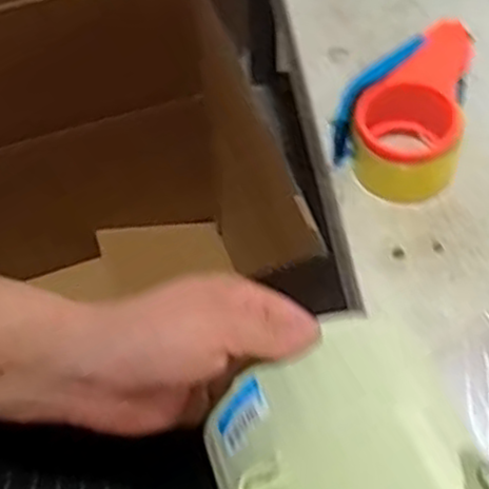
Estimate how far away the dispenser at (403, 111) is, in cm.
64.8
